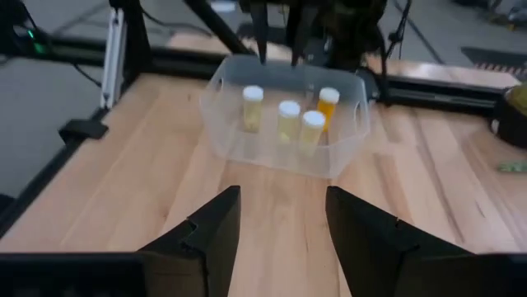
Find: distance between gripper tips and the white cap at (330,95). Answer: 0.281 m.
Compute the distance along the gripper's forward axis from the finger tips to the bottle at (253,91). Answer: 0.260 m.
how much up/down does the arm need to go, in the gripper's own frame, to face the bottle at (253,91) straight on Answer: 0.004 m up.
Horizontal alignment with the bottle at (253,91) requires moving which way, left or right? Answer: Left.
